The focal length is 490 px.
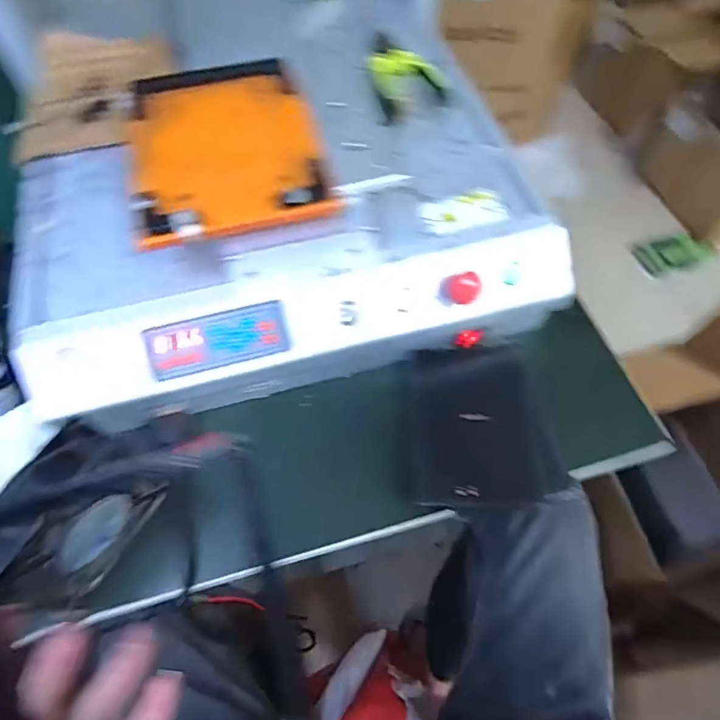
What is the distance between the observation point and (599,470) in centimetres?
44.7

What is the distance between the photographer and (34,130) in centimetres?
48.0

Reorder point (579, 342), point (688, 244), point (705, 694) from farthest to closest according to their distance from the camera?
point (688, 244) > point (705, 694) > point (579, 342)

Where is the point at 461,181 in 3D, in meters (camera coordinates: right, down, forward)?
(0.096, -0.169, 0.463)

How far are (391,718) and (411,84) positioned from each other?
2.286 feet

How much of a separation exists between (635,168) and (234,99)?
5.328 feet

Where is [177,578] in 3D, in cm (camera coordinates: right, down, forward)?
(-16.0, 19.2, 42.8)

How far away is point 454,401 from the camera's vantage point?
446 mm

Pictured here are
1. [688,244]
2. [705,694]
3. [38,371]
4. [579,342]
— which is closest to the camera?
[38,371]

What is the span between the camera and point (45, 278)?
0.410 meters

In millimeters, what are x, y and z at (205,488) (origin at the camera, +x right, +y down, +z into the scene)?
(-142, 118, 448)

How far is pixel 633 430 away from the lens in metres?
0.452

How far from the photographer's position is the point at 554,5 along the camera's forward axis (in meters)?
1.544

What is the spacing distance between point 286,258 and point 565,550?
42.2cm

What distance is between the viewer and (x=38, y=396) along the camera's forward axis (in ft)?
1.245

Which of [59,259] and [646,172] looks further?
[646,172]

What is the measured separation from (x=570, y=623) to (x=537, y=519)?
102mm

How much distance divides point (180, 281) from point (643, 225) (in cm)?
171.4

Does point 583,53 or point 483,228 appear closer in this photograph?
point 483,228

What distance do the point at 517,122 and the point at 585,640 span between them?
5.677 feet

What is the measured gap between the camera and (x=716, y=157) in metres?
1.437

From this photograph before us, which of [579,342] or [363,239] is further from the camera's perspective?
[579,342]

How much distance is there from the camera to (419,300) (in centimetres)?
41.8
